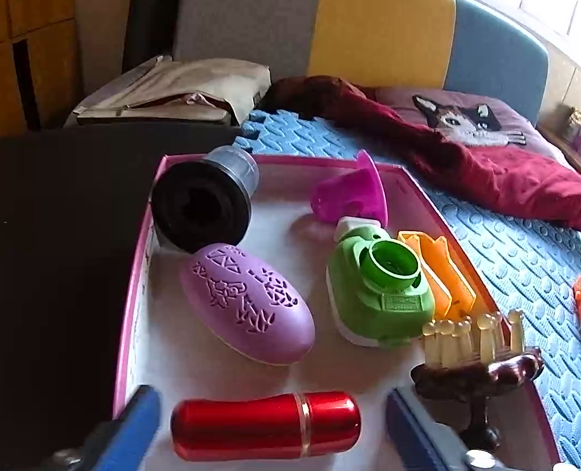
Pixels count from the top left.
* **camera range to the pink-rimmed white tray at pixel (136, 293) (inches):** 5.4
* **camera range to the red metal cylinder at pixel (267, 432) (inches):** 4.0
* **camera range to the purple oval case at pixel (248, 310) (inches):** 5.4
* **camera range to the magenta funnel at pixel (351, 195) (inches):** 8.4
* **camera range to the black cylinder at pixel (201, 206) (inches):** 7.0
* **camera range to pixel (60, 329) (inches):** 6.2
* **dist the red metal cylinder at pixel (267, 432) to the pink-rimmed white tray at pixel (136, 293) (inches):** 3.3
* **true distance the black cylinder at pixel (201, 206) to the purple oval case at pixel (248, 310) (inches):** 2.8
